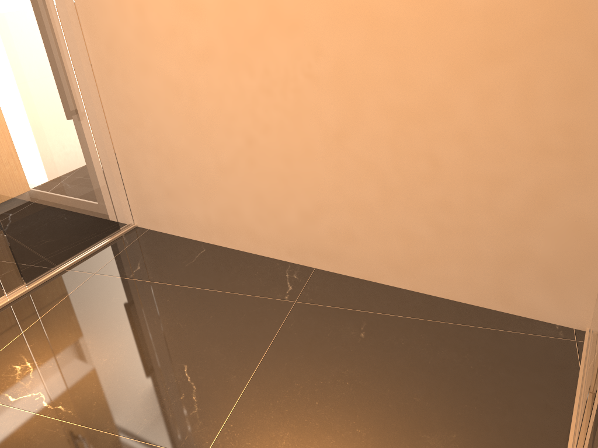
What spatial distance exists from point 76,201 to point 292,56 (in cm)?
173

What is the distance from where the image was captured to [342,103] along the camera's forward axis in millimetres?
2463

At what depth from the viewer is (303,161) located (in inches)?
108

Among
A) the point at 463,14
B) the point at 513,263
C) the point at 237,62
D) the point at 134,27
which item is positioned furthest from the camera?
the point at 134,27

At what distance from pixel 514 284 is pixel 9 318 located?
8.72ft

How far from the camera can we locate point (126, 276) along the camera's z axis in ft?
10.3

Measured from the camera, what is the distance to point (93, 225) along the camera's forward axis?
343 centimetres

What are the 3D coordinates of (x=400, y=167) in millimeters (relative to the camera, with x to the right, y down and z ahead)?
(483, -270, 2456)

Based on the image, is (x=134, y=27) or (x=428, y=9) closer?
(x=428, y=9)

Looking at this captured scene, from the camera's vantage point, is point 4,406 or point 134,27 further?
point 134,27

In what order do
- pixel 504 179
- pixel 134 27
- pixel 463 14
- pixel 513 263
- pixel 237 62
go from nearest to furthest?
pixel 463 14 < pixel 504 179 < pixel 513 263 < pixel 237 62 < pixel 134 27

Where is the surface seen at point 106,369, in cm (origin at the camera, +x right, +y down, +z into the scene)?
(-90, 68, 242)

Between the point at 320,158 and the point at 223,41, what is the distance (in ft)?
2.55

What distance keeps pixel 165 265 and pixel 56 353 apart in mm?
843

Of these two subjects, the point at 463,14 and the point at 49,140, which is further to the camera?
the point at 49,140

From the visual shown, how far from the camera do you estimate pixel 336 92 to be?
2.45m

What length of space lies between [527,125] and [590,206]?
16.5 inches

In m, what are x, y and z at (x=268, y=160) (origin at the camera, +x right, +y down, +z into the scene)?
(-0.17, -0.35, 2.85)

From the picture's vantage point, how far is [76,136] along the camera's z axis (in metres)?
3.21

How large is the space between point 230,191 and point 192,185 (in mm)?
301

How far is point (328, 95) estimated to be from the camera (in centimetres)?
248

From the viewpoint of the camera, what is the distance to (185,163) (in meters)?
3.20

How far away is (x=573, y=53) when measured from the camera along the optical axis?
1.89 meters
